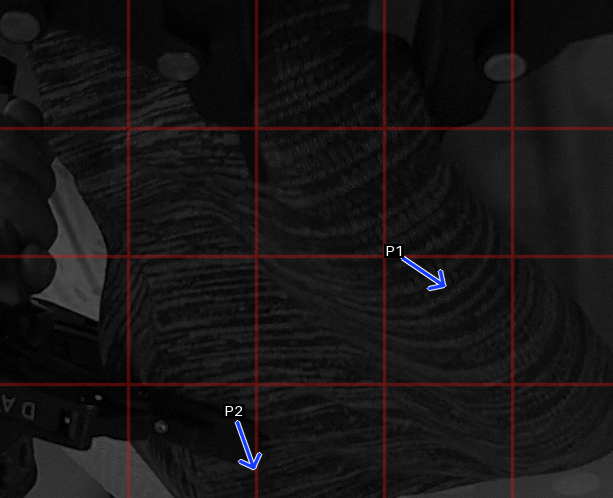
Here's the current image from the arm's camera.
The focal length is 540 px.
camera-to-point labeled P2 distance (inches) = 8.2
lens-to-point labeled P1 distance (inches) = 4.3
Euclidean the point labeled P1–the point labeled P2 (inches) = 5.5
